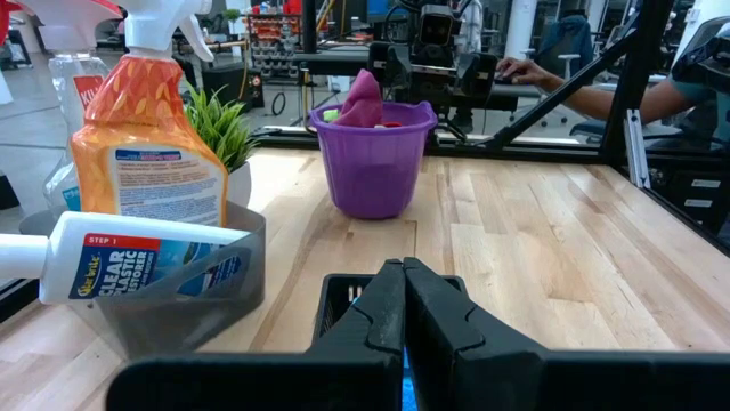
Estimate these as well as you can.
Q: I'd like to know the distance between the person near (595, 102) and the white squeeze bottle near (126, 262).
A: The real-world distance between the person near (595, 102) and the white squeeze bottle near (126, 262) is approximately 79.7 centimeters.
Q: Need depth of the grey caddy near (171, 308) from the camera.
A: The scene depth at the grey caddy near (171, 308) is 26.9 centimeters.
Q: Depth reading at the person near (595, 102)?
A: Relative to the camera, the person near (595, 102) sits at a depth of 70.8 centimeters.
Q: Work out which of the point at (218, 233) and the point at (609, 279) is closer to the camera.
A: In the comparison between the point at (218, 233) and the point at (609, 279), the closer to the camera is the point at (218, 233).
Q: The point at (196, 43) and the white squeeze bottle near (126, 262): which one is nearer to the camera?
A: Looking at the point at (196, 43) and the white squeeze bottle near (126, 262), what sits nearer the lens is the white squeeze bottle near (126, 262).
